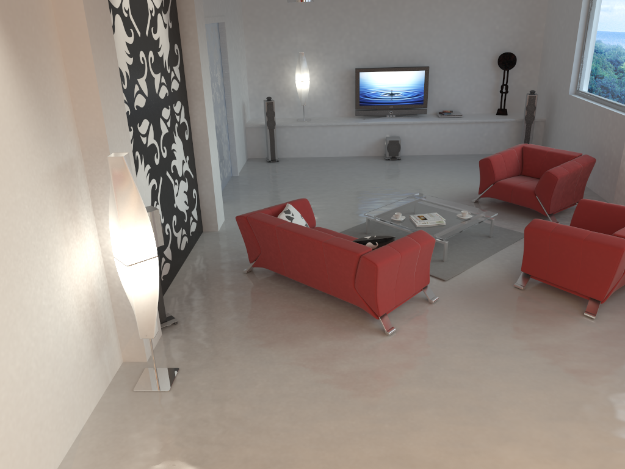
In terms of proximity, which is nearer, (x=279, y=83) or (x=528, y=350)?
(x=528, y=350)

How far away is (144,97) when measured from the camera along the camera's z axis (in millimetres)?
4976

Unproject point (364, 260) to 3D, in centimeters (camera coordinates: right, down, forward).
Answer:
(42, 21, 444)

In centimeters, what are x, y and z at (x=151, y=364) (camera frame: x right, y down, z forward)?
(-130, 105, 438)

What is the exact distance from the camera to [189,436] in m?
3.62

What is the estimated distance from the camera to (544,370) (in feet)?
13.6

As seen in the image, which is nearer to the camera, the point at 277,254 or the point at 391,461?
the point at 391,461

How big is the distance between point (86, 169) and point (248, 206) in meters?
4.12

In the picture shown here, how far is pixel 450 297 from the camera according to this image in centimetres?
523

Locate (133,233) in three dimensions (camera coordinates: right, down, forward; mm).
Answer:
(-1191, -6, 3612)

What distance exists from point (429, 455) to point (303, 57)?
803 centimetres

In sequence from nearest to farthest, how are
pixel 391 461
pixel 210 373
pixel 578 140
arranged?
1. pixel 391 461
2. pixel 210 373
3. pixel 578 140

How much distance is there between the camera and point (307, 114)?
10.6 m

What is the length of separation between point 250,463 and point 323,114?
8.18m

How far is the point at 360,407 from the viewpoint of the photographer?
3826 millimetres

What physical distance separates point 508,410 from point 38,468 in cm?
303

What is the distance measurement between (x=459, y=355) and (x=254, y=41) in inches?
304

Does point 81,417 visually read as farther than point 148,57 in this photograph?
No

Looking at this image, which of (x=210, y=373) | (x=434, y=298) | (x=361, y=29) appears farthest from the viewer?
(x=361, y=29)

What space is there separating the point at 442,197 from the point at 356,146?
9.05 ft

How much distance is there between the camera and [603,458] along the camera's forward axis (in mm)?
3337

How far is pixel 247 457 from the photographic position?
3.43m

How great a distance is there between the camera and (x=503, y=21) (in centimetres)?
982
